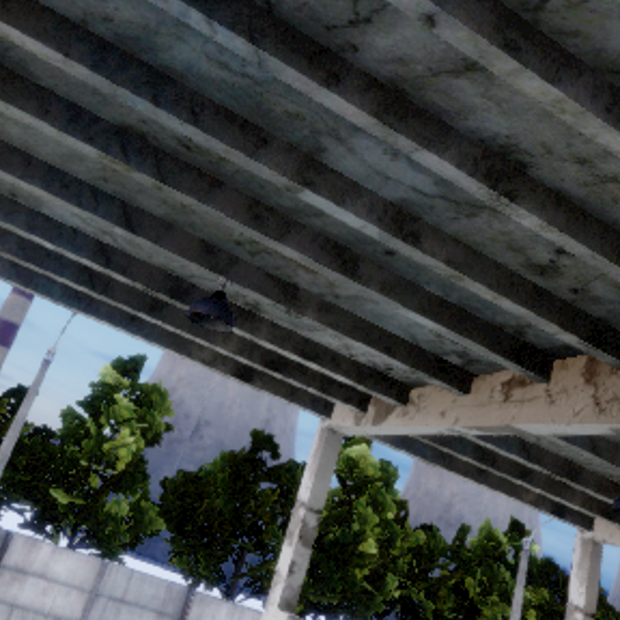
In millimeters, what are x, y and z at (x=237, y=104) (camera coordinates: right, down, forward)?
(-548, -1574, 5054)

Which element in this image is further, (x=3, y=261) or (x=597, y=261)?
(x=3, y=261)

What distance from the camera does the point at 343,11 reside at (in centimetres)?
390

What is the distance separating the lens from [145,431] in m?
26.5

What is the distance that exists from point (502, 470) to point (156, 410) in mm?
17509

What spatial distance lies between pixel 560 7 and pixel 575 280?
3222mm

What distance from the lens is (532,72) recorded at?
347cm

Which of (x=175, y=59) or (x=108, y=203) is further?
(x=108, y=203)

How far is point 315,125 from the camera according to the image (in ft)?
16.6

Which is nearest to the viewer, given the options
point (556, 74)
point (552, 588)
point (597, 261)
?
point (556, 74)

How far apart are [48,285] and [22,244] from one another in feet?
3.90

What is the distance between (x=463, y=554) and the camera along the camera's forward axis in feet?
114

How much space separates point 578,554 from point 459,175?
11.4 metres

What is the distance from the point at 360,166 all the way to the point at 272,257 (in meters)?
2.12

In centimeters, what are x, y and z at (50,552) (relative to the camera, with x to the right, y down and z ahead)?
(-786, 716, 2142)

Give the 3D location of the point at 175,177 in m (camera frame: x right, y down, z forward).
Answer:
(-1.18, -1.19, 5.91)

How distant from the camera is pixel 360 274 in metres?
6.67

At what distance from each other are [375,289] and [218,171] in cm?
192

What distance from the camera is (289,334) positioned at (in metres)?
9.05

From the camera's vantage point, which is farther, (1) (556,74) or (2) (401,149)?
(2) (401,149)

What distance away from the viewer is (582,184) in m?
4.84

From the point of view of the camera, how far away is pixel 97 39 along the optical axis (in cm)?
472

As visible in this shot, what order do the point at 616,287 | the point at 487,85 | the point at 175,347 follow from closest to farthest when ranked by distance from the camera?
1. the point at 487,85
2. the point at 616,287
3. the point at 175,347
